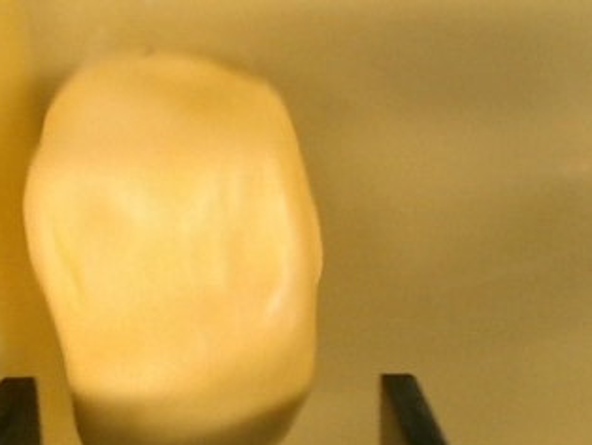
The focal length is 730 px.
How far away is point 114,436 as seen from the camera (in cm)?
15.6

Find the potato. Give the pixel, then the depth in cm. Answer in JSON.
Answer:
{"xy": [178, 285], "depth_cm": 14.7}

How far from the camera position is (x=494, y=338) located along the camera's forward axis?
224 mm

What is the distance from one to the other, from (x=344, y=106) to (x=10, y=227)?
0.087 meters

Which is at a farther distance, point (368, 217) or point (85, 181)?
point (368, 217)

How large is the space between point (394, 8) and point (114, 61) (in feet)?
0.229

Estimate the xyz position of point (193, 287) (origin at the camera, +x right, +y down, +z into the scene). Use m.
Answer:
(-0.021, 0.013, 0.148)

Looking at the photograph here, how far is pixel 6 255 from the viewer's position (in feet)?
0.549

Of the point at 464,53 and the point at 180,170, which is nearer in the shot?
the point at 180,170

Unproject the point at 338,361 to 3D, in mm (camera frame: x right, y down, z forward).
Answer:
(12, 40, 216)

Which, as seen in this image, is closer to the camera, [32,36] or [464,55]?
[32,36]

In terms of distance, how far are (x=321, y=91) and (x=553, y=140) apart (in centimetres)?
6.7

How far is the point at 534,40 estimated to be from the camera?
18.9cm

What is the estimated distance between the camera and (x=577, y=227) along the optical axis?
214 millimetres

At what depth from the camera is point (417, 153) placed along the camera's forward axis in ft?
0.641

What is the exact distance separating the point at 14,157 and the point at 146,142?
4.0 centimetres

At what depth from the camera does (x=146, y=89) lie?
153 mm

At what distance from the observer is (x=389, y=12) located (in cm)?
17.9
